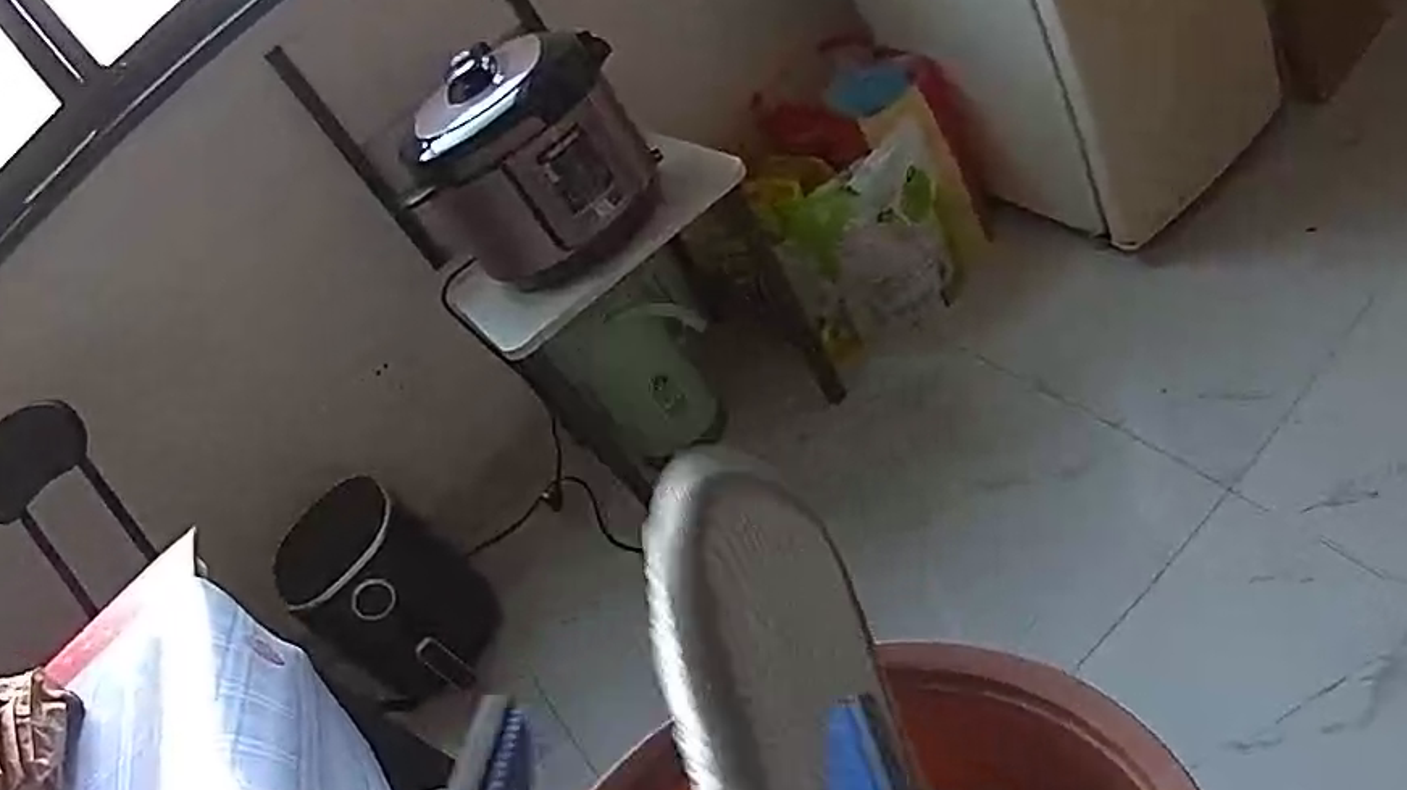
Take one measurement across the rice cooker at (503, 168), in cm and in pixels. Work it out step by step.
Real span ~ 27.3 cm
Edges: (422, 204), (626, 116)
Span in pixels = sqrt((626 - 422)**2 + (204 - 116)**2) = 222 px
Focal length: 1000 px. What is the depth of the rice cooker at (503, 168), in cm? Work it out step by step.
Distance = focal length * real span / span in pixels = 1000 * 27.3 / 222 = 123.0 cm
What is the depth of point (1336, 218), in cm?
121.2
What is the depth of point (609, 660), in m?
1.403
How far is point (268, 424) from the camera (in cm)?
150.0
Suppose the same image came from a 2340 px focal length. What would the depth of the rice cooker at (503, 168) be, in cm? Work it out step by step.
Distance = focal length * real span / span in pixels = 2340 * 27.3 / 222 = 287.8 cm
